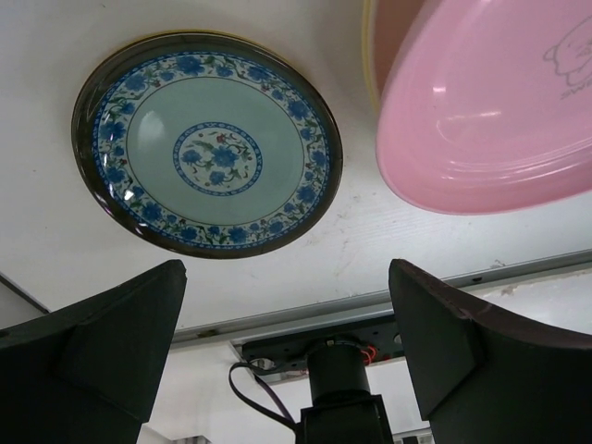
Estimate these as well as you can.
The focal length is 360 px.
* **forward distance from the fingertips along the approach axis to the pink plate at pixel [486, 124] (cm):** 9.8
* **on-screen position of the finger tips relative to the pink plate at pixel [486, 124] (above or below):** below
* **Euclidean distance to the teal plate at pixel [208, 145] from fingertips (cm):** 10.3
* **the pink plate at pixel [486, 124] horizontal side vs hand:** right
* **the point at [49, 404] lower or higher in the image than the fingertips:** lower
